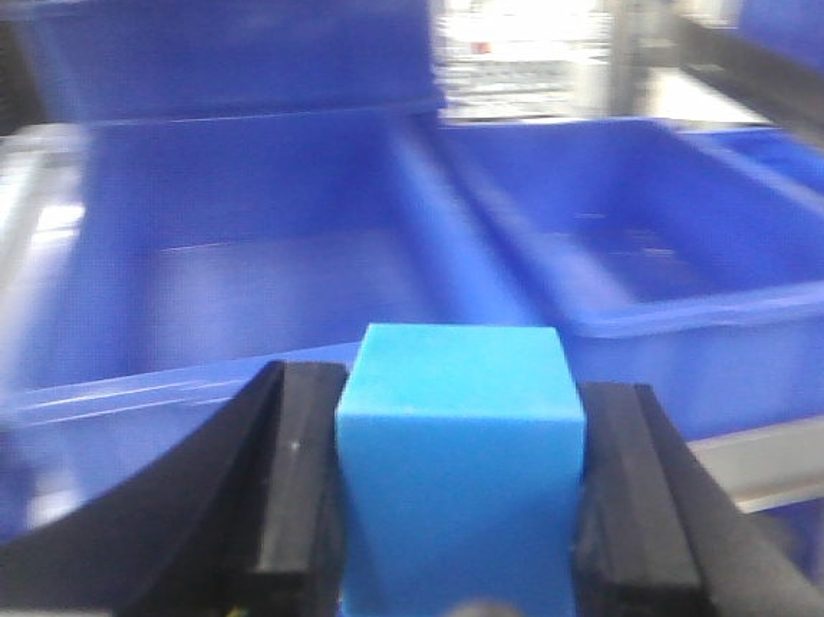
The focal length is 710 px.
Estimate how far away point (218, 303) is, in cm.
81.1
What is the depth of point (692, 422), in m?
0.615
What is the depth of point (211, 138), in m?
0.828
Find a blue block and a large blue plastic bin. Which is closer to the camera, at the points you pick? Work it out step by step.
Blue block: at (461, 418), depth ≈ 9.9 cm
Large blue plastic bin: at (694, 277), depth ≈ 84.7 cm
Depths: 9.9 < 84.7
Closer: blue block
